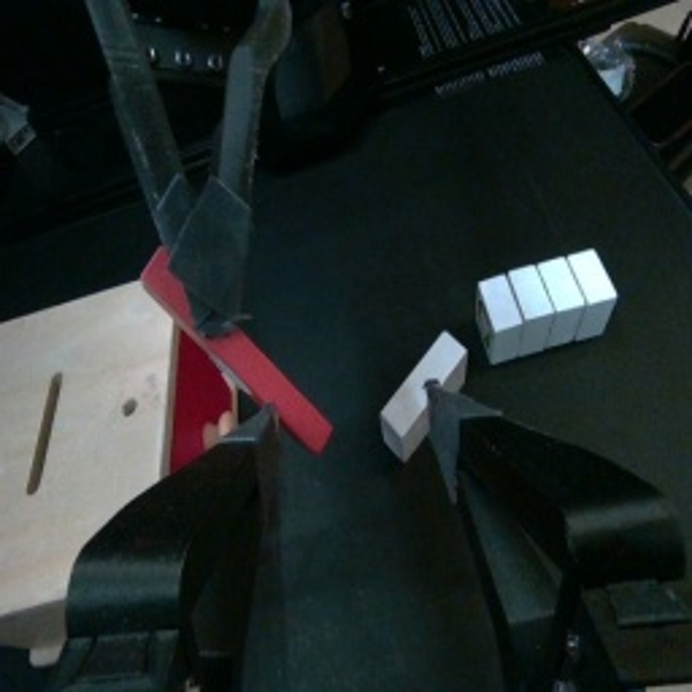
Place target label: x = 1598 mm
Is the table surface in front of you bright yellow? No, the surface is dark, close to black.
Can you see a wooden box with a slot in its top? Yes, a pale wooden box with a slot is on the left.
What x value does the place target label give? 1598 mm
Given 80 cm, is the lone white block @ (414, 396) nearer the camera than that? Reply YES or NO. YES
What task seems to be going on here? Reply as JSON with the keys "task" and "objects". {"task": "handling small blocks and a wooden box with a red front piece", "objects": ["white blocks", "wooden box", "red piece"]}
